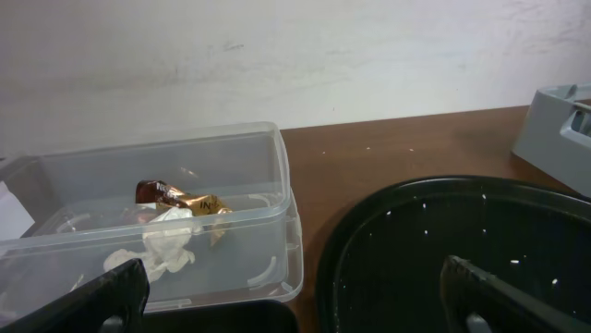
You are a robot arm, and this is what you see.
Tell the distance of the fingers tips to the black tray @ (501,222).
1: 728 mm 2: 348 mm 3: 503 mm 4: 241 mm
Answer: 2
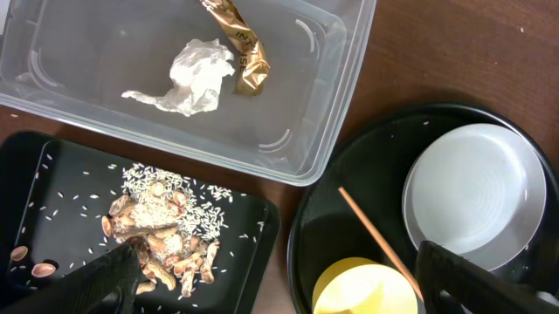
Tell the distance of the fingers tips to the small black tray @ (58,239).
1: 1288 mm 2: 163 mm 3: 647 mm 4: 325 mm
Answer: 4
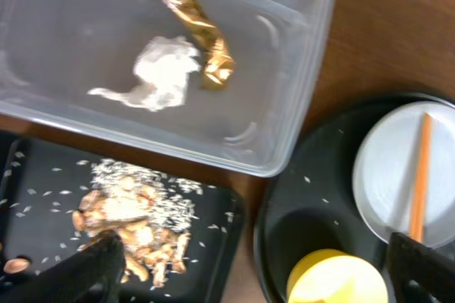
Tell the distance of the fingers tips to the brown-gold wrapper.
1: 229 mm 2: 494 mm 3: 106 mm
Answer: 1
